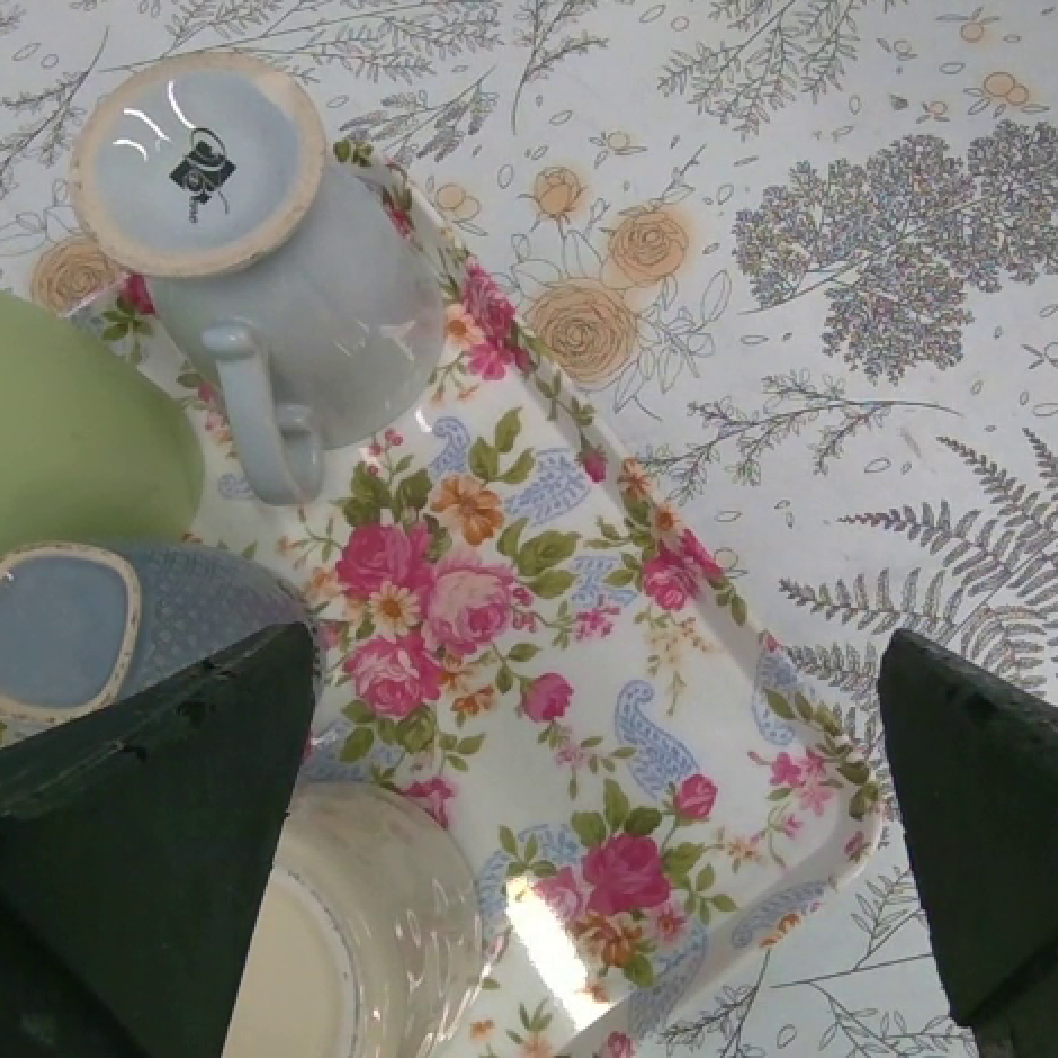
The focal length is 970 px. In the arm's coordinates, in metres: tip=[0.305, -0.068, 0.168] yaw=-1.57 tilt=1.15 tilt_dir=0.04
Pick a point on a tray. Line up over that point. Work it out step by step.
Tray: pixel (545, 631)
Spot straight below the gripper: (628, 727)
Gap right in the picture ≈ -0.026 m
Gap up in the picture ≈ 0.029 m
Picture right, in the arm's axes = (cos(yaw), sin(yaw)) = (cos(-1.57), sin(-1.57)) = (0.001, -1.000)
Picture up, in the arm's axes = (-sin(yaw), cos(yaw)) = (1.000, 0.001)
Move = gap right × picture right + gap up × picture up = -0.026 × (0.001, -1.000) + 0.029 × (1.000, 0.001) = (0.029, 0.026) m
New position = tip + move = (0.305, -0.068) + (0.029, 0.026) = (0.334, -0.042) m
Length of the move = √(0.029² + 0.026²) = 0.039 m
Lined up to begin with (within 0.02 m)? 0.039 ≥ 0.02, so no
